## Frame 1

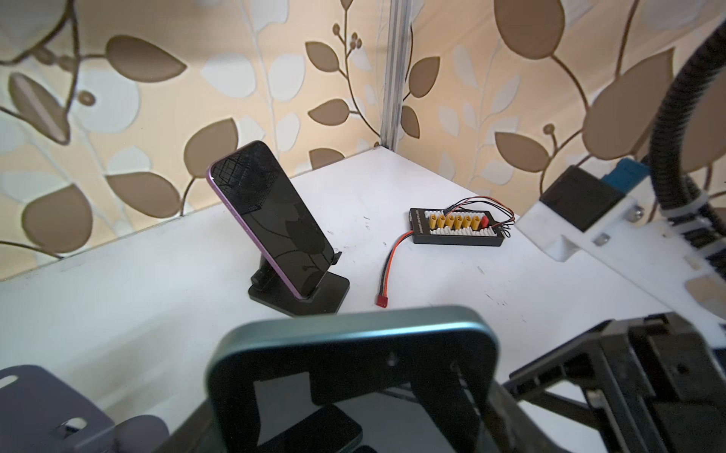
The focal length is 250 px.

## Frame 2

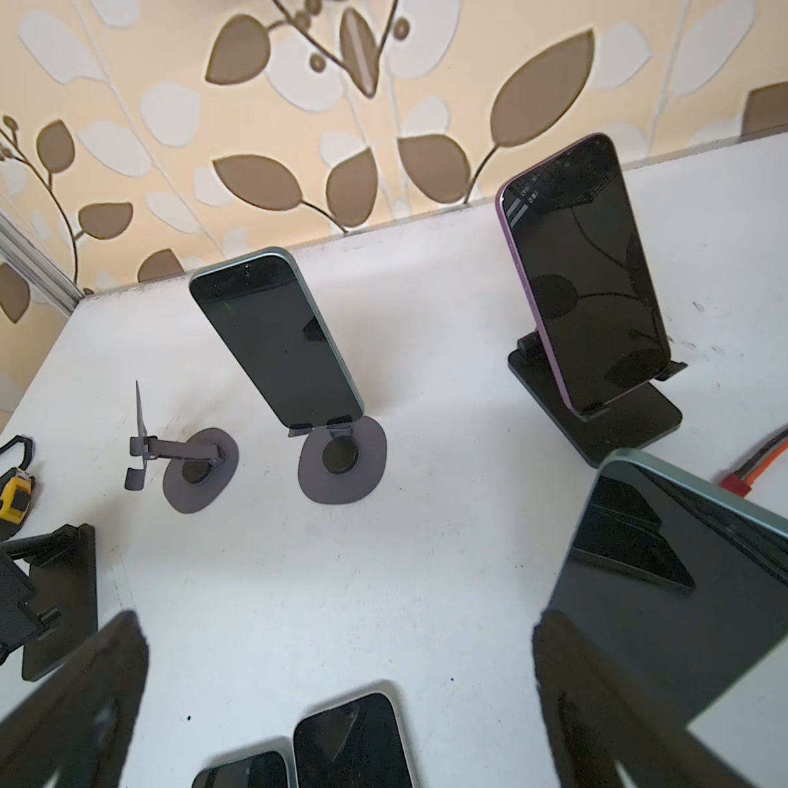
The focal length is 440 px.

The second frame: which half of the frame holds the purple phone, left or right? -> right
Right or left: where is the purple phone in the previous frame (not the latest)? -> left
